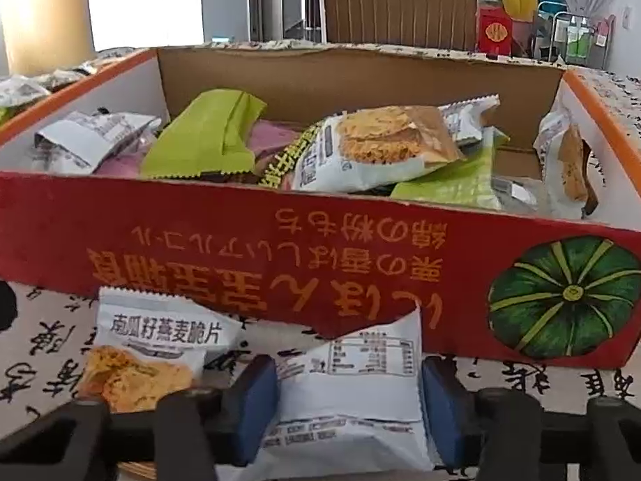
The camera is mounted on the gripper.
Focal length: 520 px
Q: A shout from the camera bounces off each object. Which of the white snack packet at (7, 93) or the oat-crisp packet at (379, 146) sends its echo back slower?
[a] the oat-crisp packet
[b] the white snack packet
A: b
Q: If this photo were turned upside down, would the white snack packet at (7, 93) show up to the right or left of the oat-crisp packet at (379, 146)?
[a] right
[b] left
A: a
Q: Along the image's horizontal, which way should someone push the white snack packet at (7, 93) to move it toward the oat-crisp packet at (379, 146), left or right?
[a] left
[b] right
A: b
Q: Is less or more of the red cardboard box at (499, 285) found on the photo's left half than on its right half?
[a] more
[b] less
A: b
